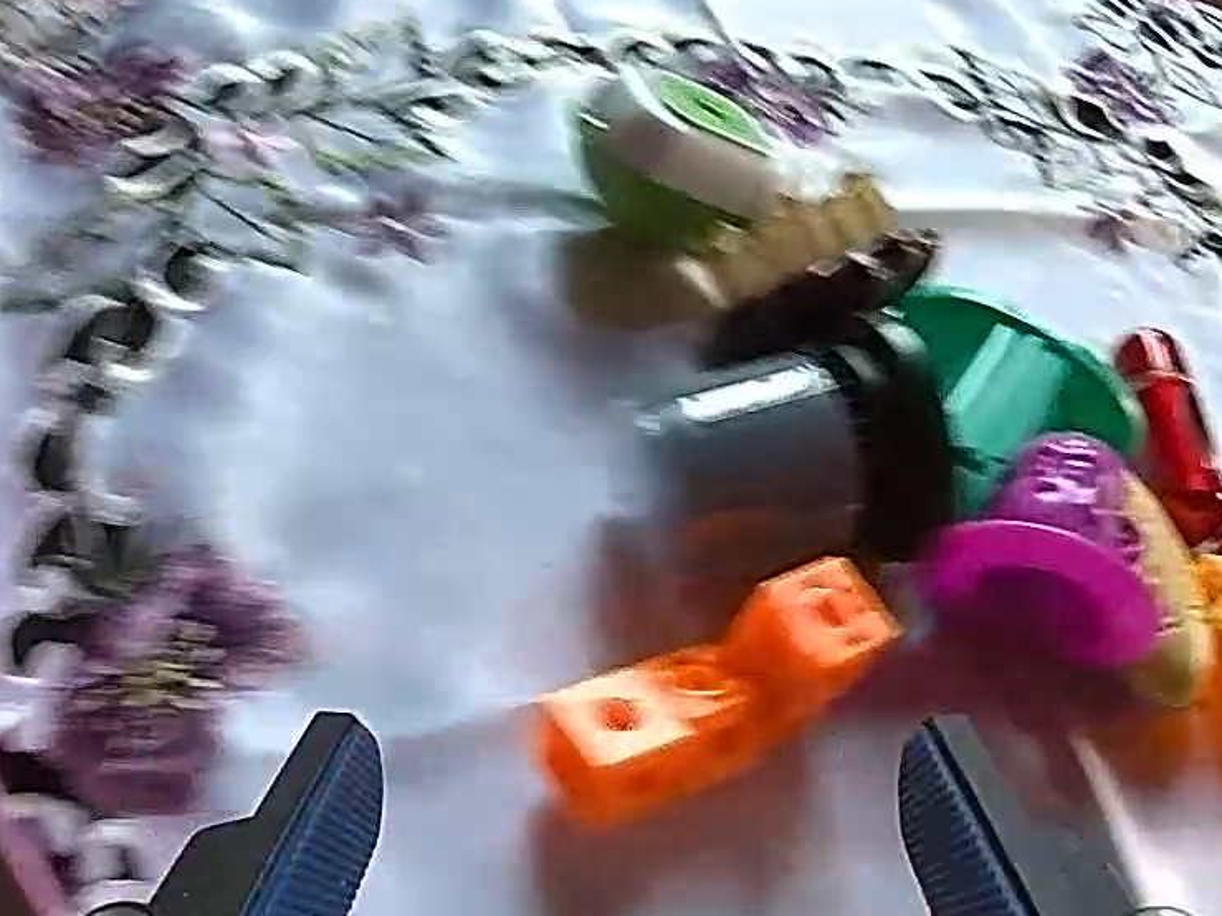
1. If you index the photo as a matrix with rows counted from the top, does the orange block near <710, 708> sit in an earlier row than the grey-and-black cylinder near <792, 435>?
no
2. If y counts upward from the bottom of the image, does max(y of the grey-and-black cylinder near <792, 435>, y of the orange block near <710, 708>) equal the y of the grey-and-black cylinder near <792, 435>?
yes
